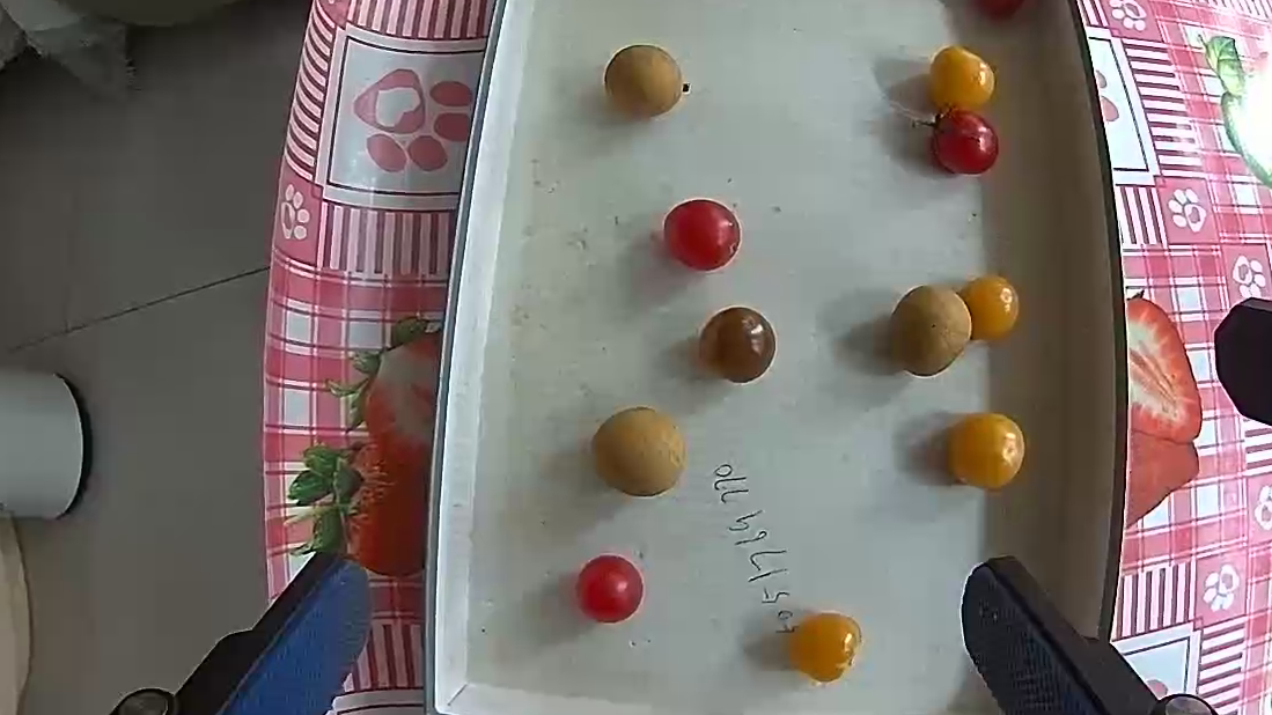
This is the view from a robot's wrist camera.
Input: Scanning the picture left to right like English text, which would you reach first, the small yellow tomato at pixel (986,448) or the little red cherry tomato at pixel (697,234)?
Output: the little red cherry tomato
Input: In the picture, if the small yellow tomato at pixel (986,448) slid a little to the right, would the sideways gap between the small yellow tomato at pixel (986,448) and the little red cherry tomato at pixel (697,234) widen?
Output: yes
